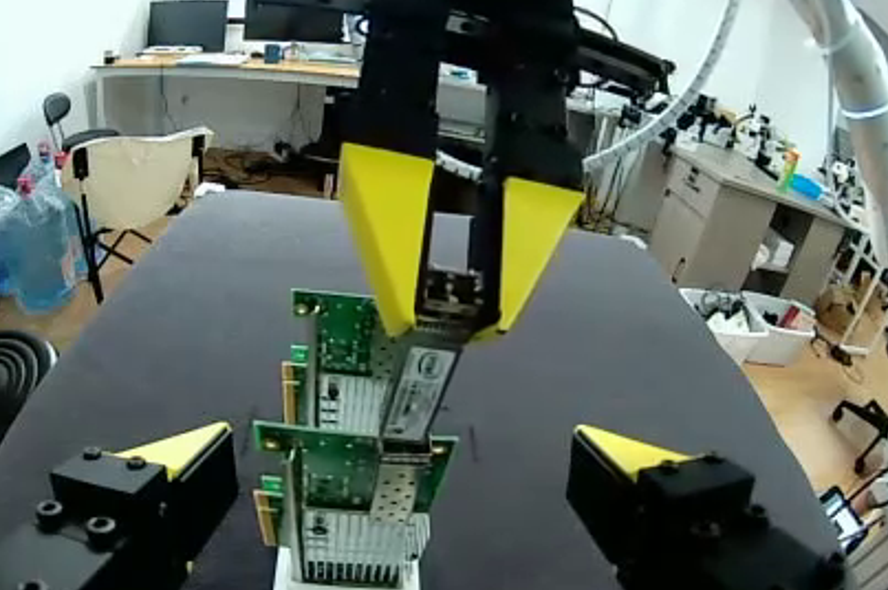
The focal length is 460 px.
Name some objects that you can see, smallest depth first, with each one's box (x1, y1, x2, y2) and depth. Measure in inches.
beige chair: [62, 128, 214, 304], 46.8 in
clear plastic water bottle: [0, 176, 75, 315], 49.7 in
white storage bin: [681, 288, 767, 365], 60.5 in
white storage bin: [743, 291, 815, 365], 63.3 in
black chair: [42, 92, 119, 152], 67.9 in
black computer monitor: [145, 0, 229, 53], 100.6 in

